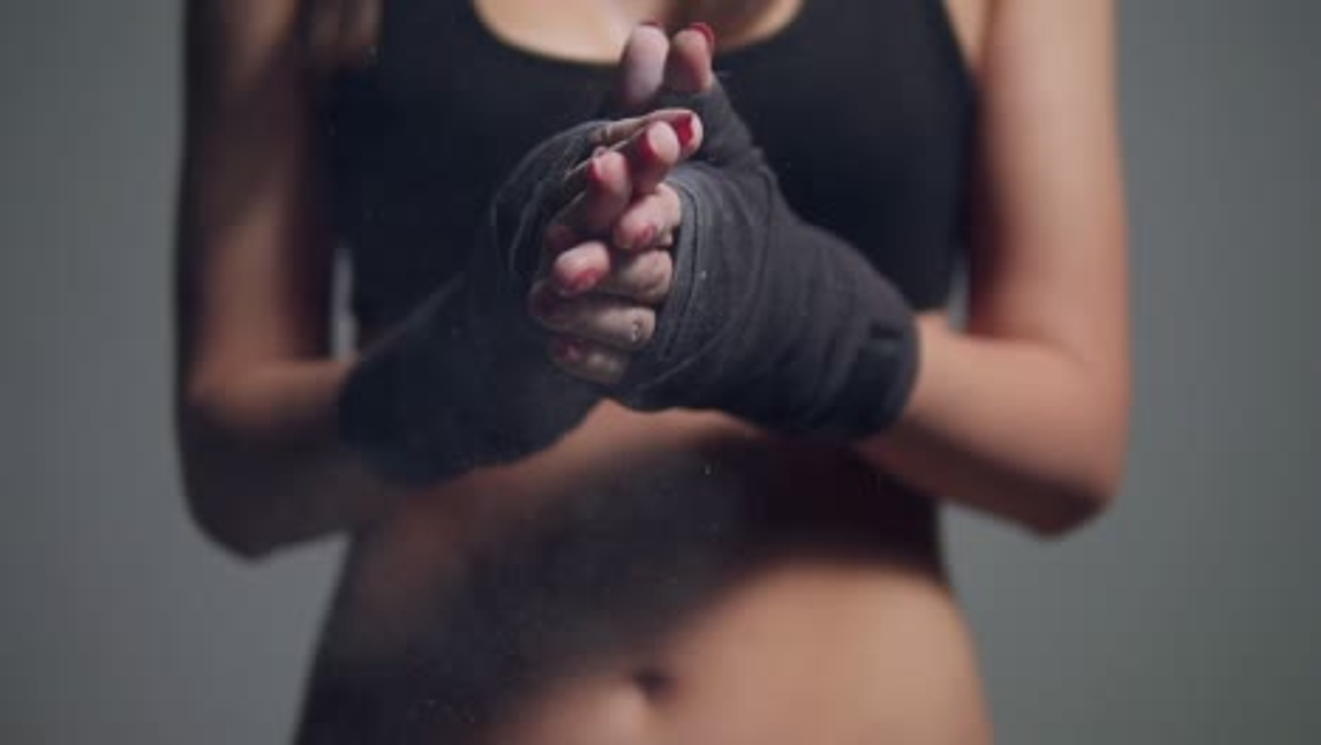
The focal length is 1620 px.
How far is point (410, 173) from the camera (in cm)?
66.0
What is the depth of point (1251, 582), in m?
0.938
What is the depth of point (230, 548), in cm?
72.1
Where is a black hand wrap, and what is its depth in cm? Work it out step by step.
Position in the image: (472, 351)
Edges: (407, 481), (585, 125)
Size in the image = √((585 - 407)² + (481 - 125)²) = 398 px
Real size ≈ 16.0 cm
Distance from the camera = focal length · real size / size in the image = 1620 · 16.0 / 398 = 65.1 cm
